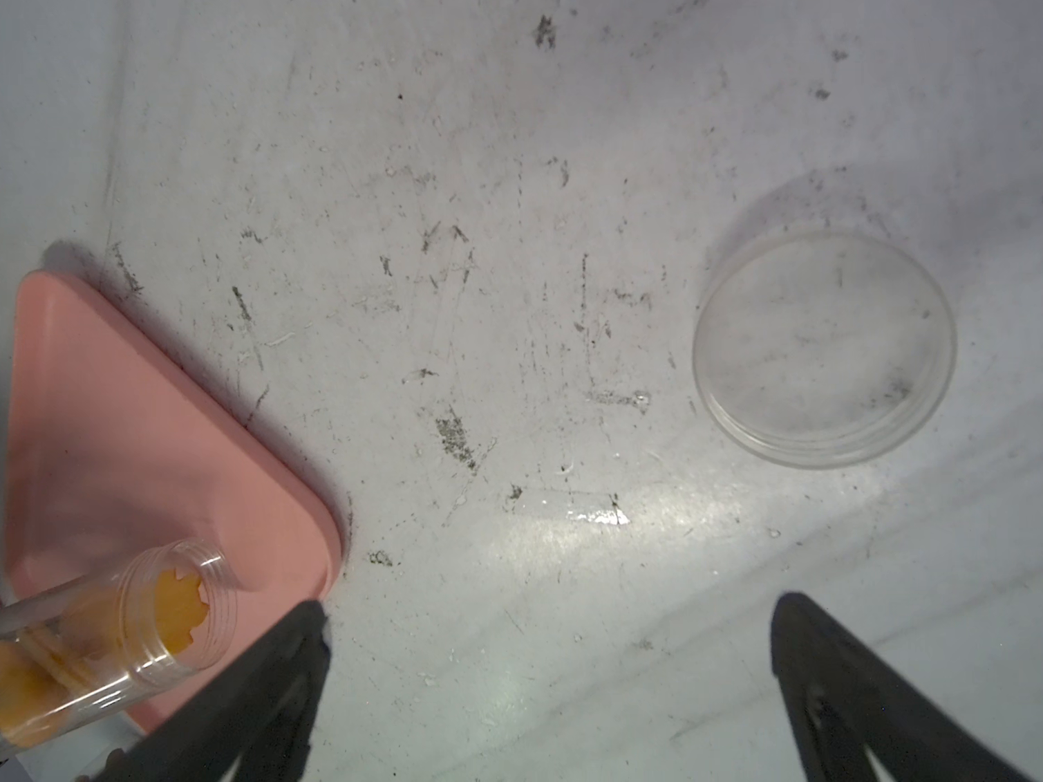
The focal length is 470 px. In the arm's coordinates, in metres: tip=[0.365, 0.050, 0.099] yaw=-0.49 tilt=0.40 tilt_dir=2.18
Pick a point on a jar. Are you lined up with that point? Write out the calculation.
Jar: pixel (72, 653)
Going straight down, the gripper lands at: (630, 439)
Gap right in the picture ≈ -0.247 m
Gap up in the picture ≈ -0.116 m
Picture right, in the arm's axes = (cos(yaw), sin(yaw)) = (cos(-0.49), sin(-0.49)) = (0.882, -0.471)
Picture up, in the arm's axes = (-sin(yaw), cos(yaw)) = (0.471, 0.882)
Move = gap right × picture right + gap up × picture up = -0.247 × (0.882, -0.471) + (-0.116) × (0.471, 0.882) = (-0.272, 0.014) m
Target = tip + move = (0.365, 0.050) + (-0.272, 0.014) = (0.093, 0.064) m
Length of the move = √((-0.272)² + 0.014²) = 0.272 m
Lined up (within 0.02 m)? 0.272 ≥ 0.02, so no
